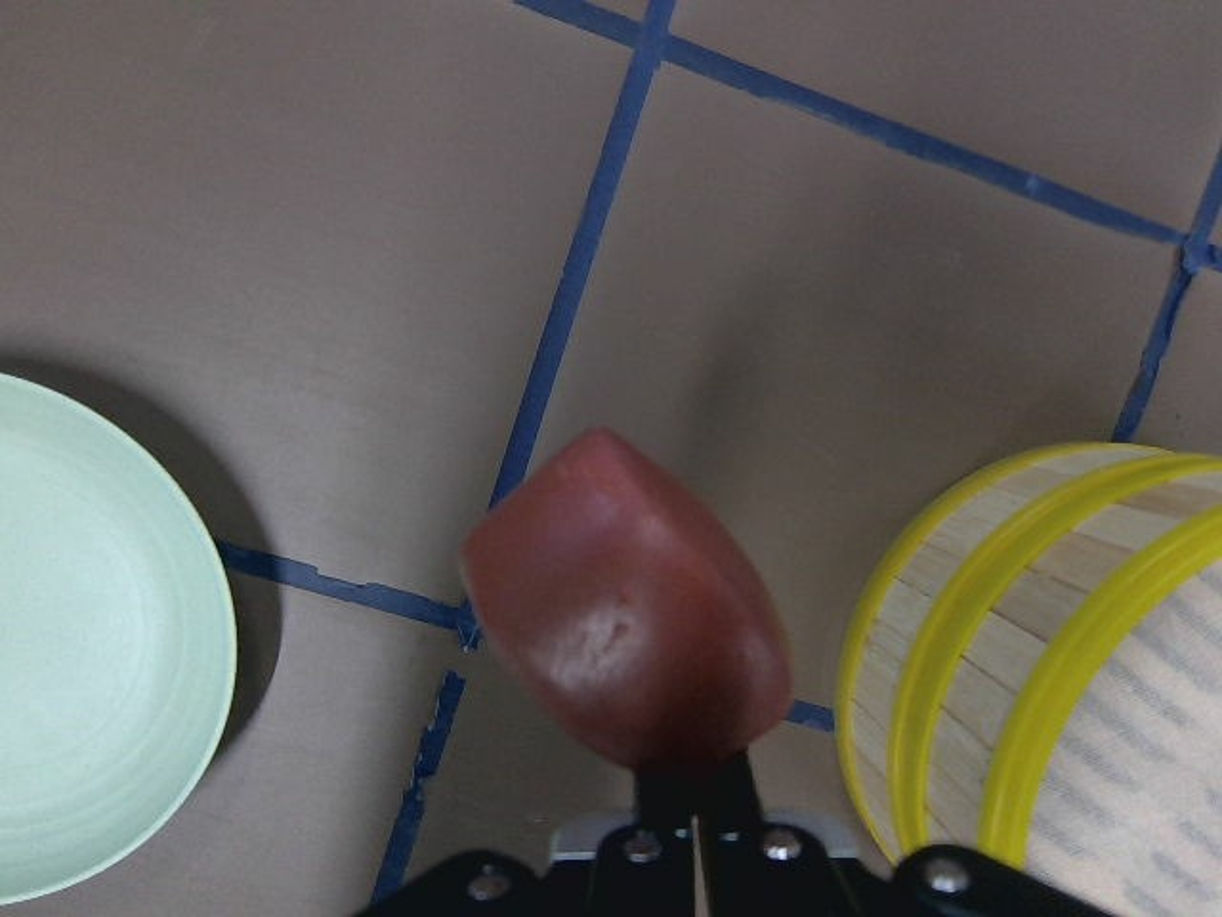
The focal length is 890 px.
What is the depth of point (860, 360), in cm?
36.7
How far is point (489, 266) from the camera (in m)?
0.347
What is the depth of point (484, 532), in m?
0.164
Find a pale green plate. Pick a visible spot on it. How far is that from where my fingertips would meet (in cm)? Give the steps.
Where the fingertips would meet: pixel (684, 779), depth ≈ 16.0 cm
Pale green plate: pixel (117, 610), depth ≈ 34.2 cm
Forward = object depth - fingertip depth = 34.2 - 16.0 = 18.2 cm
Right of the fingertips ≈ -20.5 cm
Down from the fingertips ≈ 0.0 cm
Total distance = √(forward² + right² + down²) = √(18.2² + (-20.5)² + 0.0²) = 27.4 cm
